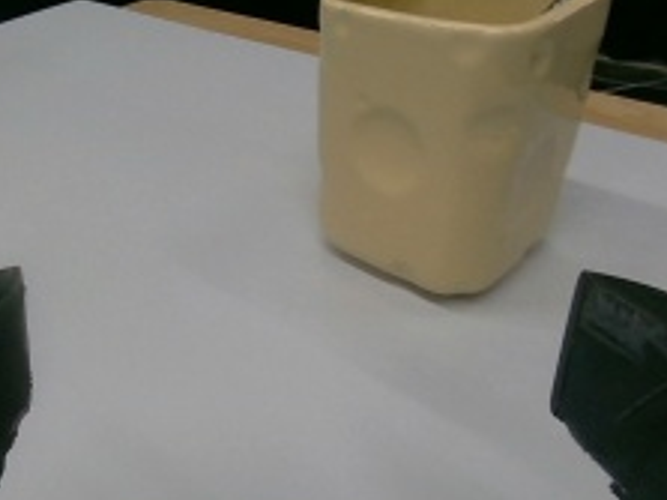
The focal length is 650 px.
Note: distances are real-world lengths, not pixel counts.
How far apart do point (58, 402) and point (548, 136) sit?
20.1 cm

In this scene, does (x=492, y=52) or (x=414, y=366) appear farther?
(x=414, y=366)

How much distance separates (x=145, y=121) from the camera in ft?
1.37

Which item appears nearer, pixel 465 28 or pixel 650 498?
pixel 650 498

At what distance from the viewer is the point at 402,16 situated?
218mm

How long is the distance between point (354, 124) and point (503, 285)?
9.4cm

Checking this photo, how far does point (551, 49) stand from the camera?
0.22 metres

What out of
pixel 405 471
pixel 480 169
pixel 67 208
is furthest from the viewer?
pixel 67 208

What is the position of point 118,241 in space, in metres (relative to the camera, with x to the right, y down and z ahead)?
(-0.105, -0.004, 0.305)

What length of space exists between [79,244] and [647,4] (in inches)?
84.30

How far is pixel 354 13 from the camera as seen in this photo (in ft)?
0.75

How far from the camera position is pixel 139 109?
432 mm

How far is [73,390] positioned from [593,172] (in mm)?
281

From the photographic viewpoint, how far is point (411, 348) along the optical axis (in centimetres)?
25.2

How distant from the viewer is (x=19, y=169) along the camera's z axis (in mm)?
364

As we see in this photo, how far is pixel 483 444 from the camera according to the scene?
21.7cm

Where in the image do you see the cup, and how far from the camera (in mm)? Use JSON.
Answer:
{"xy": [450, 121], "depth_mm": 224}

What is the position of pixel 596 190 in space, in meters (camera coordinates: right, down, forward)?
(0.128, -0.029, 0.349)
